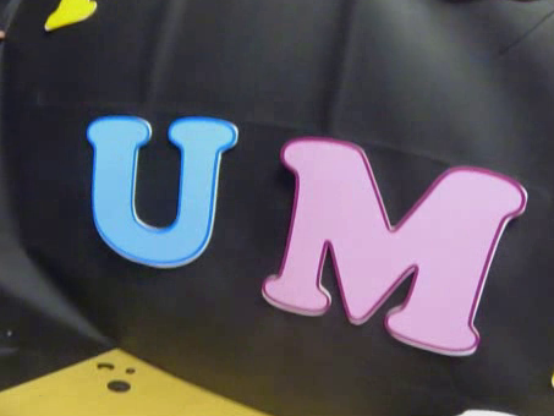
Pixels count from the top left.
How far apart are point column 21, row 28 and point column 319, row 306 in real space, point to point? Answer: 113.3 cm.
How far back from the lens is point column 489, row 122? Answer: 47.4 cm.
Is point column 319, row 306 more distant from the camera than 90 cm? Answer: No.
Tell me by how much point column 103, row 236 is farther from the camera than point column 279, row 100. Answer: 16.0 cm.
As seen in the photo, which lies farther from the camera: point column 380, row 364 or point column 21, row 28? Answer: Point column 21, row 28.
